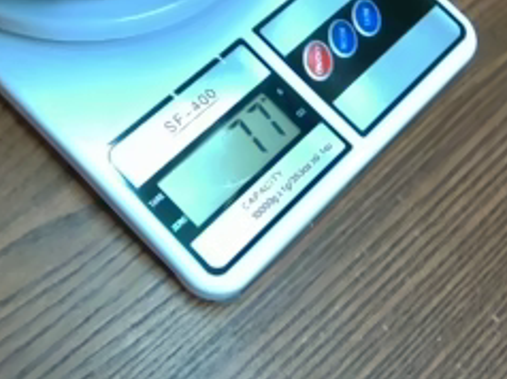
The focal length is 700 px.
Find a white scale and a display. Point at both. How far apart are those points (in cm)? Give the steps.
White scale: pixel (218, 84), depth ≈ 23.9 cm
Display: pixel (256, 133), depth ≈ 23.5 cm
Difference across the image ≈ 2.1 cm
Depth difference = 23.9 − 23.5 = 0.4 cm
Straight-line distance = √(difference across the image² + depth difference²) = √(2.1² + 0.4²) = 2.1 cm
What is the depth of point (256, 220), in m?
0.22
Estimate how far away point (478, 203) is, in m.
0.25
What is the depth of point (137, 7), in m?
0.23
